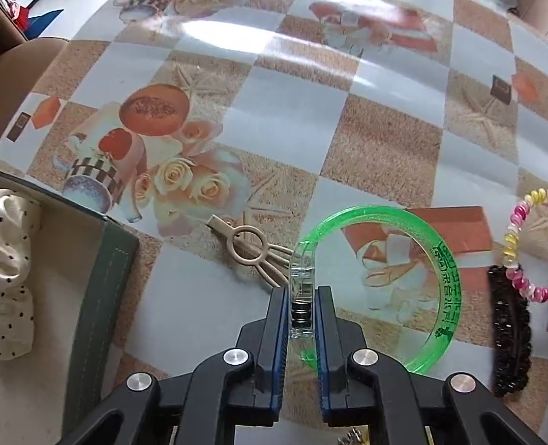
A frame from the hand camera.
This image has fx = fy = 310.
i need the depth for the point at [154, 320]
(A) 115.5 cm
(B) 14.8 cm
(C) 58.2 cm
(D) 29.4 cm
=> B
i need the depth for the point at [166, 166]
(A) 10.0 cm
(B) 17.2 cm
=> B
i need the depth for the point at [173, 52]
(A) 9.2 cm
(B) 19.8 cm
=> B
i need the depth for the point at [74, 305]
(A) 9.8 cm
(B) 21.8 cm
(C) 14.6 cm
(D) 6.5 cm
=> C
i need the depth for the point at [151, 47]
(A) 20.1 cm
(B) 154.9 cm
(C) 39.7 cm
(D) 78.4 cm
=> A
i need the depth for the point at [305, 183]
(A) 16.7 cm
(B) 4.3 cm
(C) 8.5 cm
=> A
